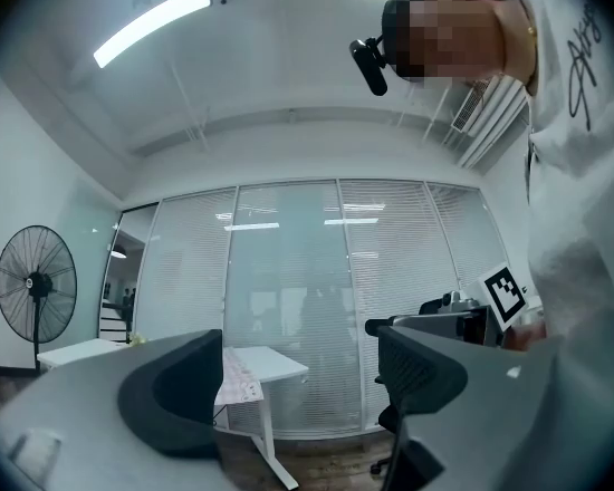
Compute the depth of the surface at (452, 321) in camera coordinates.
11 cm
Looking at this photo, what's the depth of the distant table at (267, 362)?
80 cm
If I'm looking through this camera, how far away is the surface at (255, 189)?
174 cm
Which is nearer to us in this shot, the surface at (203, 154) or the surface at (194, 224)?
the surface at (194, 224)
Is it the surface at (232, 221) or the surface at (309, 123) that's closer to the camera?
the surface at (232, 221)
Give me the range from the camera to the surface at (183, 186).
179 cm
